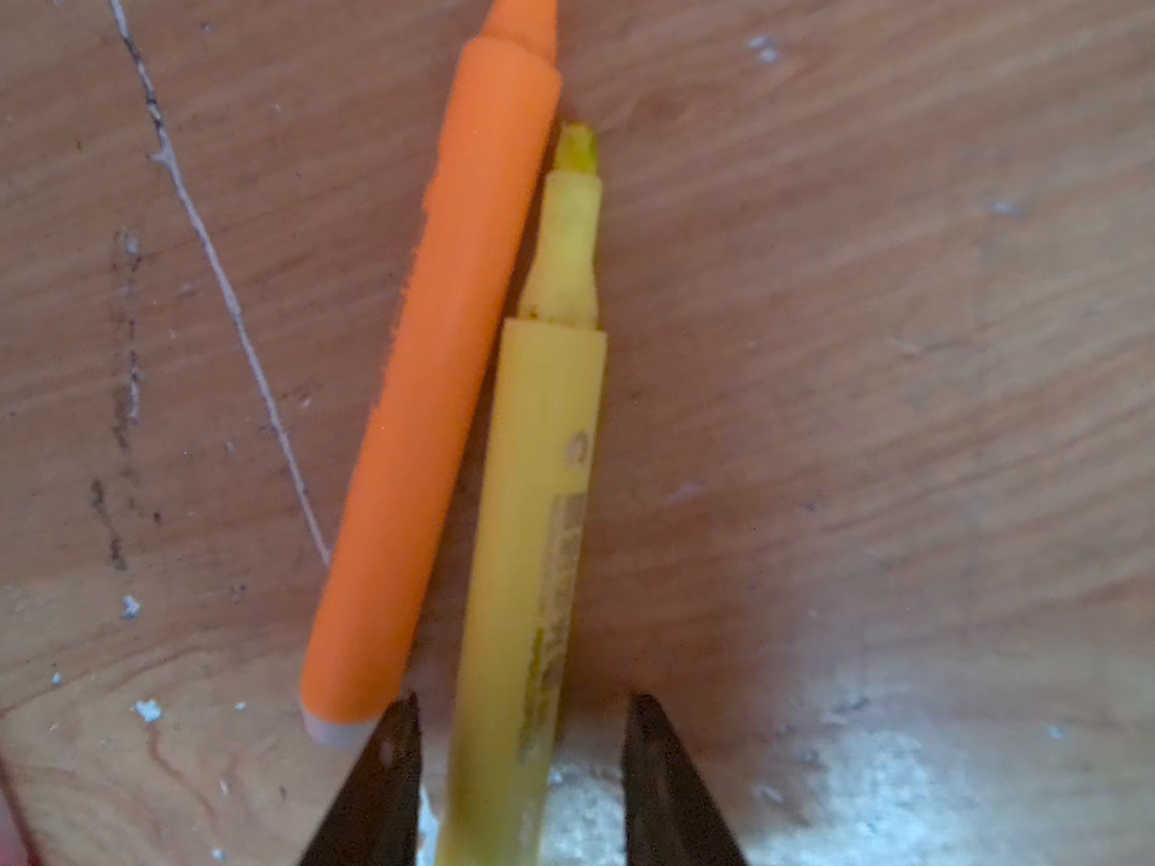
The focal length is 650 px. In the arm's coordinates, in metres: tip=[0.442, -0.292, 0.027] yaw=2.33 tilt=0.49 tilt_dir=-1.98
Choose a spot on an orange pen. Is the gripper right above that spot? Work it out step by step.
Orange pen: at (502, 105)
Spot straight below the gripper: (502, 739)
Error right in the picture ≈ 0.001 m
Error up in the picture ≈ 0.084 m
Picture right, in the arm's axes = (cos(yaw), sin(yaw)) = (cos(2.33), sin(2.33)) = (-0.688, 0.725)
Picture up, in the arm's axes = (-sin(yaw), cos(yaw)) = (-0.725, -0.688)
Move = error right · picture right + error up · picture up = 0.001 · (-0.688, 0.725) + 0.084 · (-0.725, -0.688) = (-0.062, -0.057) m
Target = tip + move = (0.442, -0.292) + (-0.062, -0.057) = (0.380, -0.349) m
Distance to move = √((-0.062)² + (-0.057)²) = 0.084 m
Lined up (within 0.02 m)? 0.084 ≥ 0.02, so no
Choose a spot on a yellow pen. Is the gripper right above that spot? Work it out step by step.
Yellow pen: at (553, 347)
Spot straight below the gripper: (502, 739)
Error right in the picture ≈ 0.008 m
Error up in the picture ≈ 0.053 m
Picture right, in the arm's axes = (cos(yaw), sin(yaw)) = (cos(2.33), sin(2.33)) = (-0.688, 0.725)
Picture up, in the arm's axes = (-sin(yaw), cos(yaw)) = (-0.725, -0.688)
Move = error right · picture right + error up · picture up = 0.008 · (-0.688, 0.725) + 0.053 · (-0.725, -0.688) = (-0.044, -0.031) m
Target = tip + move = (0.442, -0.292) + (-0.044, -0.031) = (0.398, -0.323) m
Distance to move = √((-0.044)² + (-0.031)²) = 0.054 m
Lined up (within 0.02 m)? 0.054 ≥ 0.02, so no
